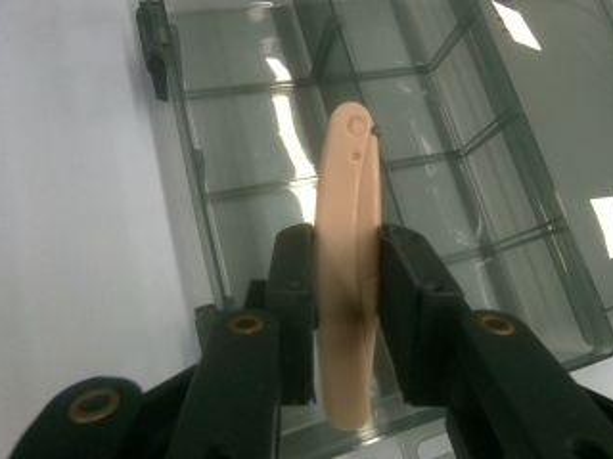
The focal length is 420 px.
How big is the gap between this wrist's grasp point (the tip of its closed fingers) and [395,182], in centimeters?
8.8

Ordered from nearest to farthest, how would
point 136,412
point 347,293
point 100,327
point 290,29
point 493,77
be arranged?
point 136,412 < point 347,293 < point 100,327 < point 493,77 < point 290,29

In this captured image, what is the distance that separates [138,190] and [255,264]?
56mm

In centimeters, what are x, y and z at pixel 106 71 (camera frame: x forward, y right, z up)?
(17.6, -8.5, 6.7)

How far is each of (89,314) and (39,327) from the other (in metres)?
0.02

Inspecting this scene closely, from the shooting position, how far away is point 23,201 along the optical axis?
0.513ft

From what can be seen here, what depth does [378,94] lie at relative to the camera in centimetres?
20.0

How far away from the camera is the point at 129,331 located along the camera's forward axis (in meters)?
0.15

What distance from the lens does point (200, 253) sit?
16.5 cm

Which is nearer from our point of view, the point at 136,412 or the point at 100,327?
the point at 136,412

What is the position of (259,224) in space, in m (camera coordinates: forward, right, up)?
(0.172, -0.019, 0.002)

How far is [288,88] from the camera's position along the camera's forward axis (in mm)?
190

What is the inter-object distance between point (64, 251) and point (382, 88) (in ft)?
0.51

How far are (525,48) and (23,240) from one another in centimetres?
25.9

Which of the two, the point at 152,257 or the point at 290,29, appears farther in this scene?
the point at 290,29

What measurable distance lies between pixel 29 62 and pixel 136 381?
0.14 metres

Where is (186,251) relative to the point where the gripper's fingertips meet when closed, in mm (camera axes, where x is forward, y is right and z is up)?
(52, -56, 0)

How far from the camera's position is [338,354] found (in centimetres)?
9.5

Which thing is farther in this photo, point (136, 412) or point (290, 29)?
point (290, 29)

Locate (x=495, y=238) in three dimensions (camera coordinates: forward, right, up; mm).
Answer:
(190, 86, -4)

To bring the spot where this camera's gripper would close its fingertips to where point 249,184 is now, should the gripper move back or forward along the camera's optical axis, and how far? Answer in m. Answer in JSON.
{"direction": "forward", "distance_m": 0.063}

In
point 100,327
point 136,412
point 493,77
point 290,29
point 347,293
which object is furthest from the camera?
point 290,29

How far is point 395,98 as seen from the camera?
0.20m

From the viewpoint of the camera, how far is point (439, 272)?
0.08 metres

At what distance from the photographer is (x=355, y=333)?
0.301ft

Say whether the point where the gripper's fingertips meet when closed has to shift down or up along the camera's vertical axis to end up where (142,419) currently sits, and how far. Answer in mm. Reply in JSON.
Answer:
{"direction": "down", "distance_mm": 19}

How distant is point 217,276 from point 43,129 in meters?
0.09
